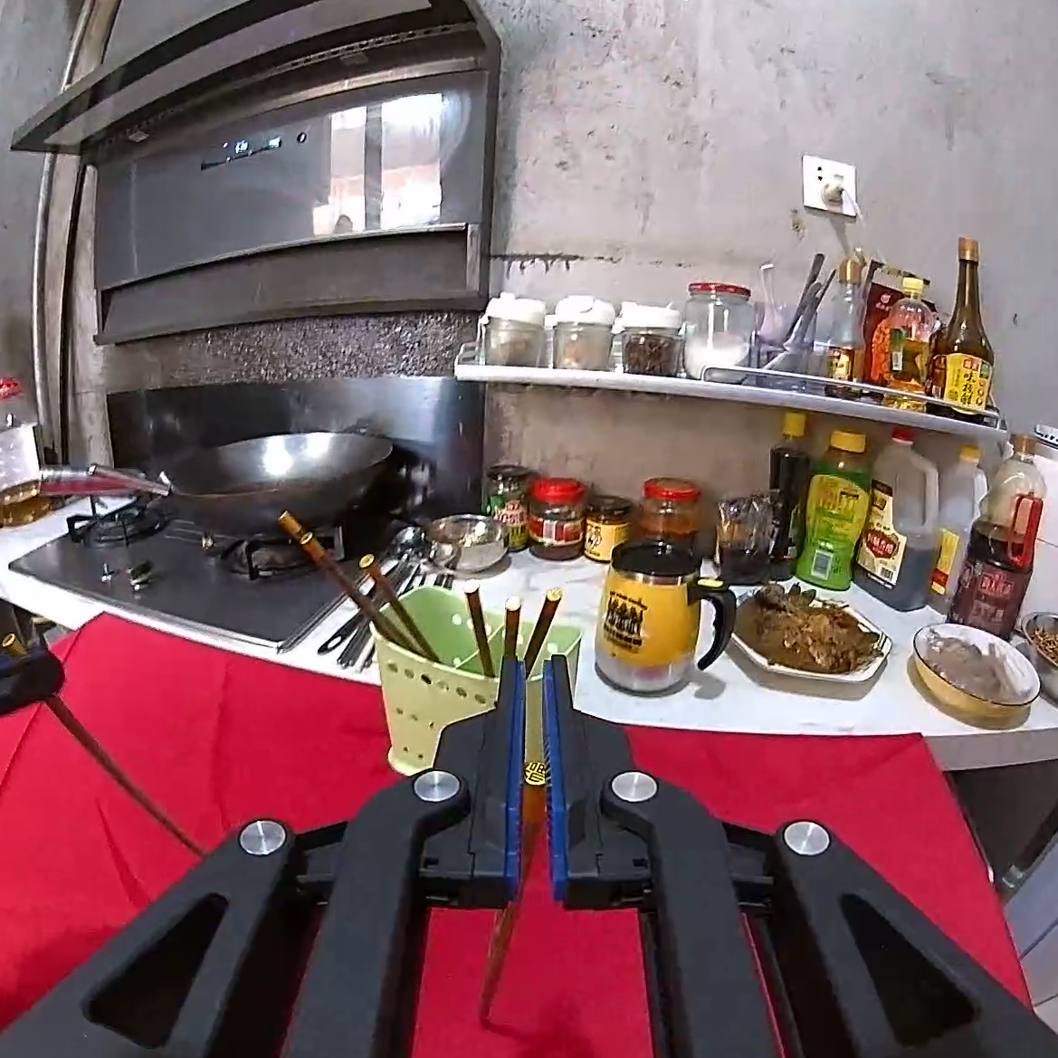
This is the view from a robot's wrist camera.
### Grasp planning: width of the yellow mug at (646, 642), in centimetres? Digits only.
12.6

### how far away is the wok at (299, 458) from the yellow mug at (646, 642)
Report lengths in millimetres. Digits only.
654

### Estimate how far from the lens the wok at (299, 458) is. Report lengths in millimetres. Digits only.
868

